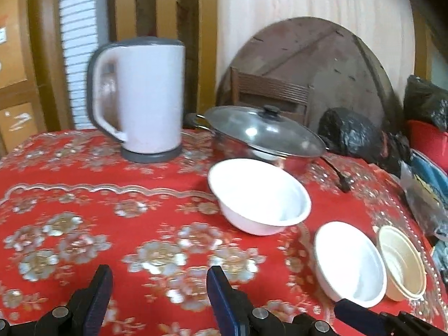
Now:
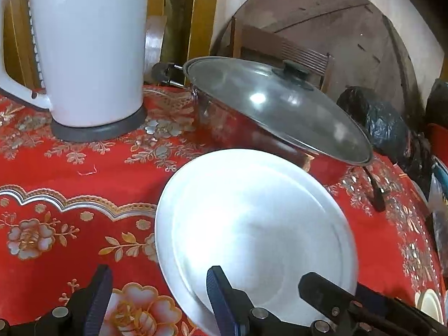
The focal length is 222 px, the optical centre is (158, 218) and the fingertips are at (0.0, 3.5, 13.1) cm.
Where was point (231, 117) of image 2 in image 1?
[236, 144]
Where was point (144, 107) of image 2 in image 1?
[181, 142]
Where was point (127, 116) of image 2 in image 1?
[173, 147]
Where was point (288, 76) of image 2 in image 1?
[267, 116]
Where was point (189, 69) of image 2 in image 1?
[208, 118]
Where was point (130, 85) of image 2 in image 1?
[175, 128]
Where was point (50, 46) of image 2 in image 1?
[130, 100]
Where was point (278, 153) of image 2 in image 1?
[263, 160]
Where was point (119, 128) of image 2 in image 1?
[168, 155]
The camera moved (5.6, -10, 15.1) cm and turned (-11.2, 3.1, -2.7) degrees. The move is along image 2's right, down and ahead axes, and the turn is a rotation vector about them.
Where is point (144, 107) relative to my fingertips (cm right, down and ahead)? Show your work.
Match in image 1: (181, 142)
Lens distortion: too large to triangulate
Depth by eye ≈ 28.5 cm
Right of the camera ≈ -2.0 cm
Down from the camera ≈ -15.7 cm
Offset = (right, down, depth) − fingertips = (-2.0, -15.7, 28.5) − (0.0, 3.5, 13.1) = (-2.0, -19.2, 15.4) cm
Is that point where the fingertips would close? no
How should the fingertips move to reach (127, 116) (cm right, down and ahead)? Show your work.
Match in image 1: (173, 147)
Lens distortion: too large to triangulate
Depth by eye ≈ 25.4 cm
Right of the camera ≈ -3.8 cm
Down from the camera ≈ -12.7 cm
Offset = (right, down, depth) − fingertips = (-3.8, -12.7, 25.4) − (0.0, 3.5, 13.1) = (-3.8, -16.2, 12.3) cm
Is that point where the fingertips would close? no
